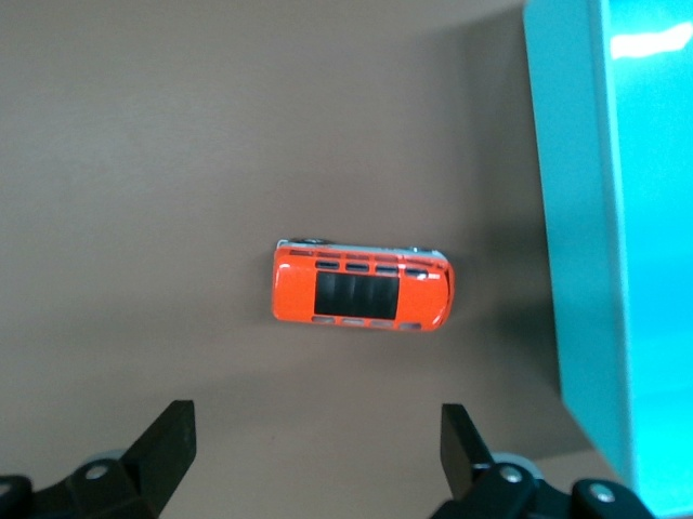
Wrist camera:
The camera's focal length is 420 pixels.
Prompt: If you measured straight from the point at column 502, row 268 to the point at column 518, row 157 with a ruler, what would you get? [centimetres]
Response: 8 centimetres

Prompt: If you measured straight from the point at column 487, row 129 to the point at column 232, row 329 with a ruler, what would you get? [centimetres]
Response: 24 centimetres

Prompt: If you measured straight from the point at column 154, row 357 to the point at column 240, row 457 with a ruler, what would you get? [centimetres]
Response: 11 centimetres

